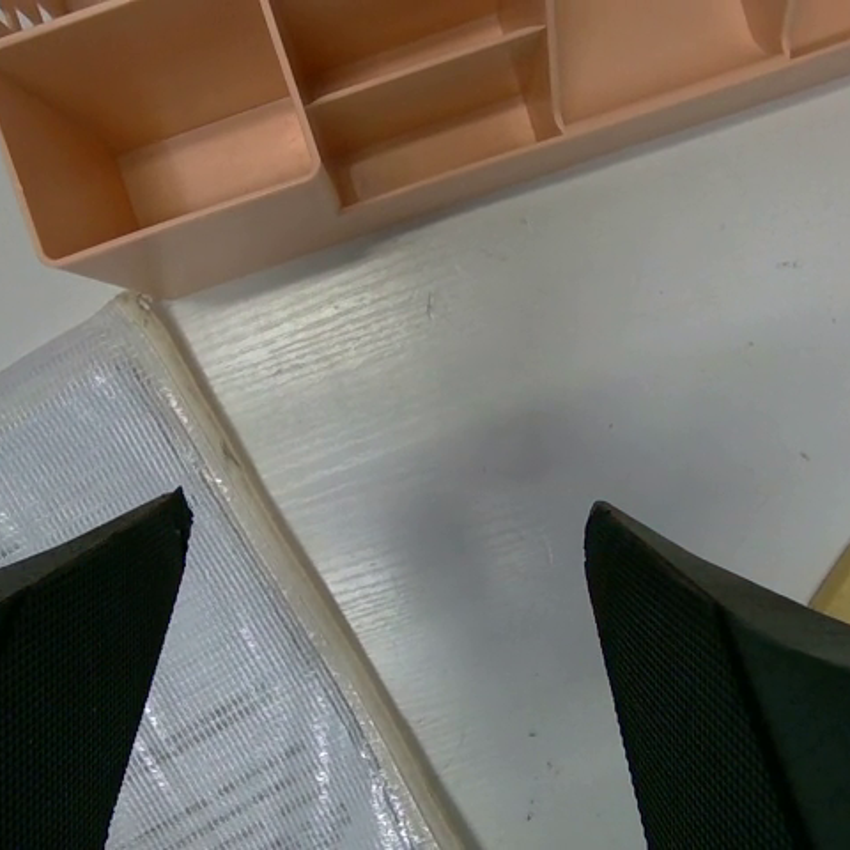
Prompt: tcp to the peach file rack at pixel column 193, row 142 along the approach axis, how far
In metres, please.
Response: 0.178 metres

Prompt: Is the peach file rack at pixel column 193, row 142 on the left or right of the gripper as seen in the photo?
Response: Left

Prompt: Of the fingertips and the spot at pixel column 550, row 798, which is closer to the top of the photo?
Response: The fingertips

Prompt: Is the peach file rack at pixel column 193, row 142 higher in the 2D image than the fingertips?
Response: Yes

